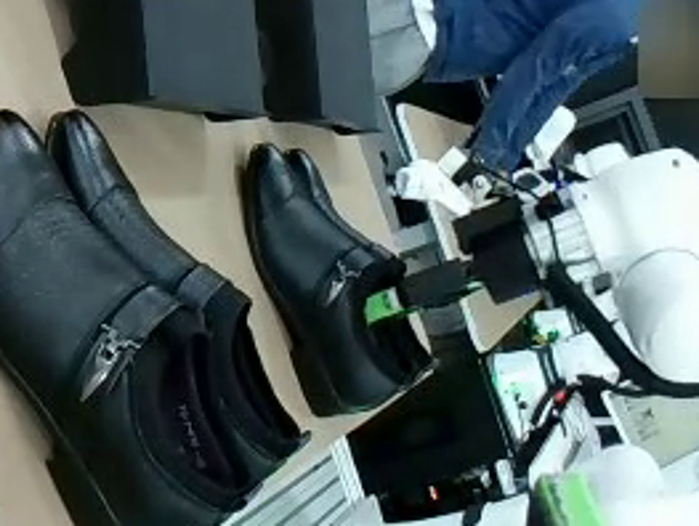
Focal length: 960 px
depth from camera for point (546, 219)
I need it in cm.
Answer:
87.4cm
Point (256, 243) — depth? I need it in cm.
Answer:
88.8cm
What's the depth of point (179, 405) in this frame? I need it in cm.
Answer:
52.1cm
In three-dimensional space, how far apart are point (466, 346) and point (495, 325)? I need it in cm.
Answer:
19.4cm
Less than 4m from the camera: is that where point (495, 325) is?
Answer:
yes
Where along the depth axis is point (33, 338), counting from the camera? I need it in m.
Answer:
0.495m
